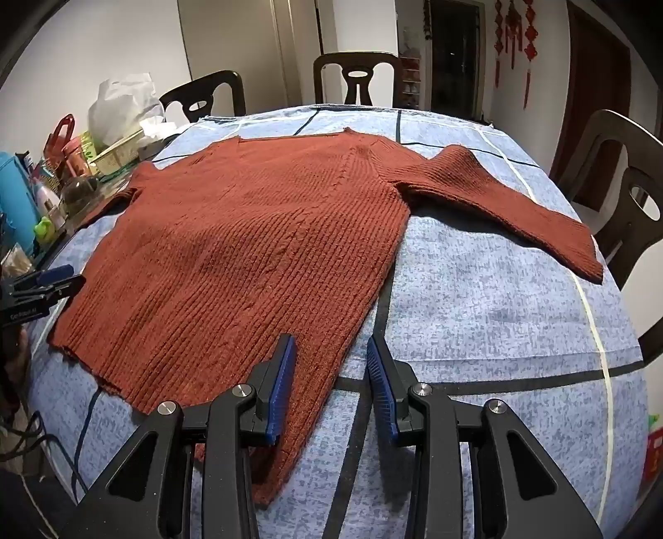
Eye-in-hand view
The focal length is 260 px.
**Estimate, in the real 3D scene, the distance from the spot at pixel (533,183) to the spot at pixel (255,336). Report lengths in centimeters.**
34.7

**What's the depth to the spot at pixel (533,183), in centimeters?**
22.7

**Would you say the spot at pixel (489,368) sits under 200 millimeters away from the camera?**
Yes

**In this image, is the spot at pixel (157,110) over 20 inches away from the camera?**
Yes

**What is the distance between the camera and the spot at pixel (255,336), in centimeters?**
12.6

